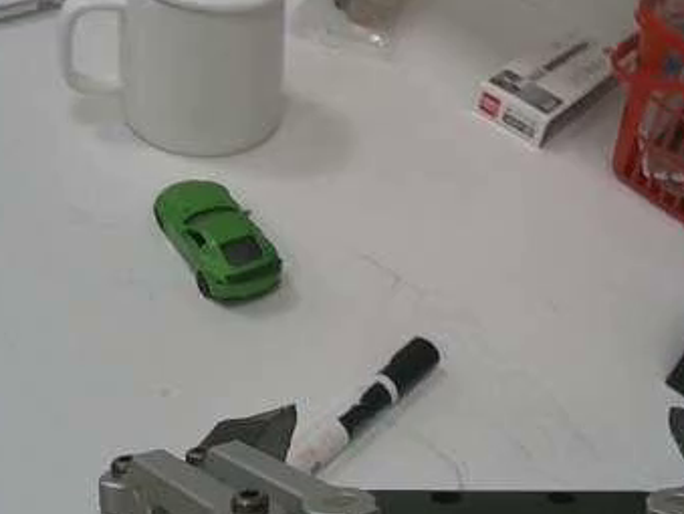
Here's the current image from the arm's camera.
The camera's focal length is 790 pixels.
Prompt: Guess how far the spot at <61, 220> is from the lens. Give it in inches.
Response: Approximately 16.3 inches.

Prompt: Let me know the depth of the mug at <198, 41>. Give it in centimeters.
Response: It's roughly 41.5 centimeters from the lens.

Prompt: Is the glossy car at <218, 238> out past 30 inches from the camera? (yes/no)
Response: no

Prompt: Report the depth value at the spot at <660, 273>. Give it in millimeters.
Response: Its depth is about 448 millimeters.

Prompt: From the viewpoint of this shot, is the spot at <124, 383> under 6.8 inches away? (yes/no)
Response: no

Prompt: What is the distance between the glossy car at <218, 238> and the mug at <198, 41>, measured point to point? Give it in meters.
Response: About 0.107 meters apart.

